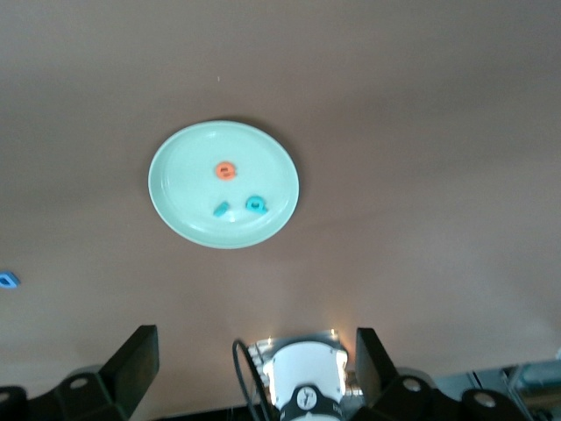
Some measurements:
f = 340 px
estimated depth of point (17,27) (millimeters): 350
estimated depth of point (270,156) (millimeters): 444
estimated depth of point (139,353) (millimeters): 130
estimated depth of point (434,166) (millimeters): 470
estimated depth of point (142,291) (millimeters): 596
